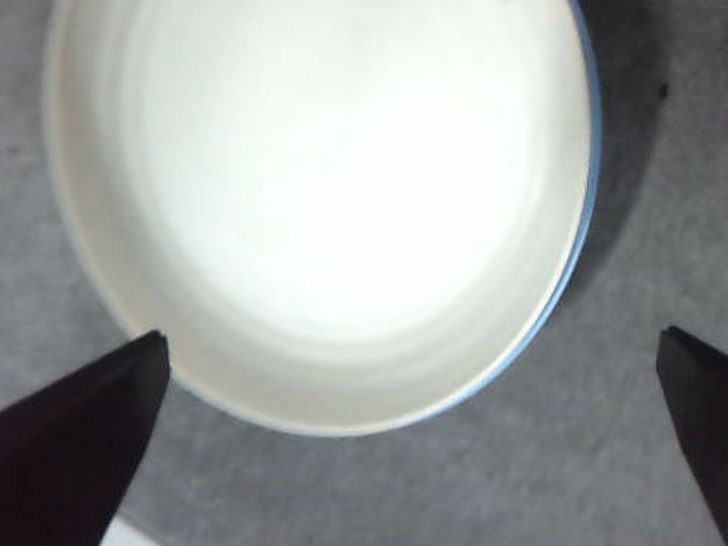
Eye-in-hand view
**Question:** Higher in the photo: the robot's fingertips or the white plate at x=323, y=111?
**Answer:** The white plate at x=323, y=111.

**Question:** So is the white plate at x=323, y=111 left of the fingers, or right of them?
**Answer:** Left.

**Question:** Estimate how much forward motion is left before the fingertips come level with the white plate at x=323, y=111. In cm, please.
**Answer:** Approx. 13.4 cm.

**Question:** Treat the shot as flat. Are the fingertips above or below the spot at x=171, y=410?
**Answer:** Above.

